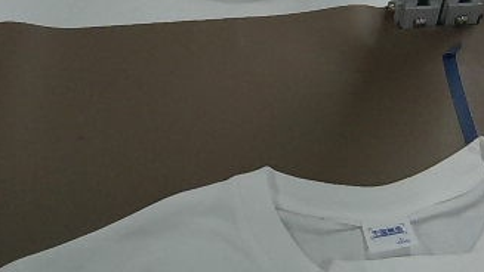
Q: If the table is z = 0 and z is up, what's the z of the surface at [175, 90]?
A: approx. 0.0 cm
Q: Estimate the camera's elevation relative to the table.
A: approx. 39.2 cm
